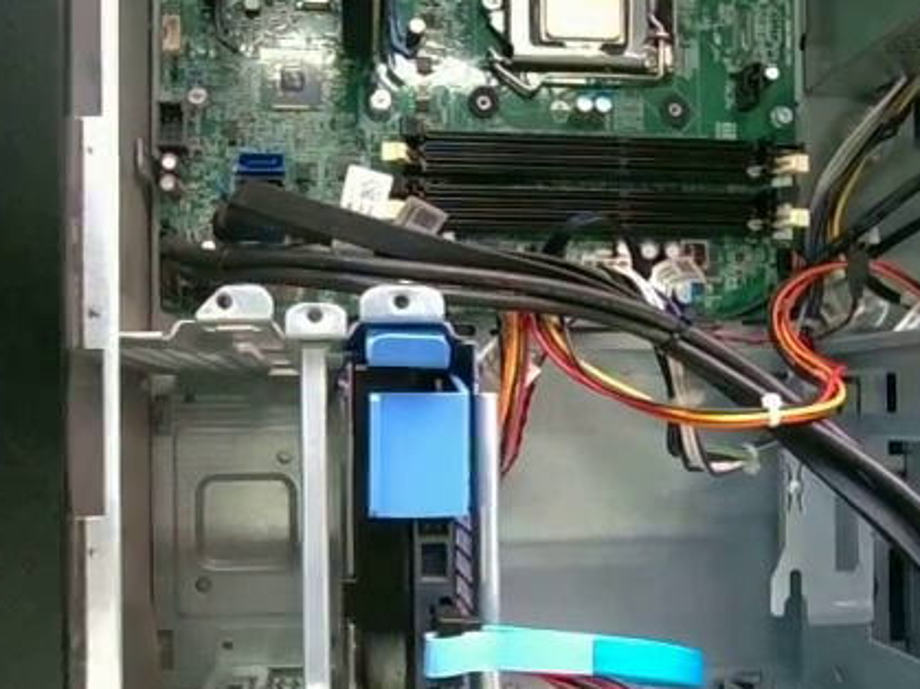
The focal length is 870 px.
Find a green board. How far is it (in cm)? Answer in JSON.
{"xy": [317, 121], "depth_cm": 31.8}
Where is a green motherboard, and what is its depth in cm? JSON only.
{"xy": [262, 77], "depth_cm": 31.6}
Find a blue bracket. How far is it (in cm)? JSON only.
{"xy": [501, 648], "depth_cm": 17.4}
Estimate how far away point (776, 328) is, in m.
0.300
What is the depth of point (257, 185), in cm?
25.5
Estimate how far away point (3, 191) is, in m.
0.156
